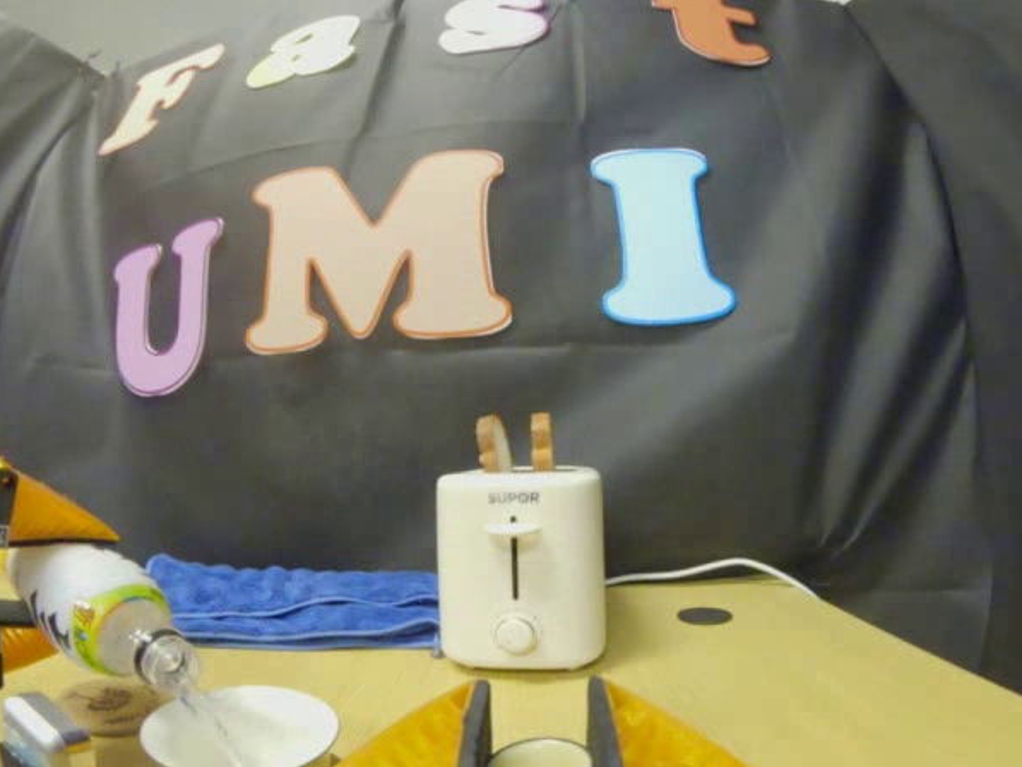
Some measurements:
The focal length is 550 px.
Q1. If the toaster were picked up and set down at the blue towel at (295, 601), which way would it have moved across the image: left or right? Answer in JSON.
A1. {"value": "left"}

Q2. Does the toaster have a width above 9 cm? Answer in JSON.
A2. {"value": true}

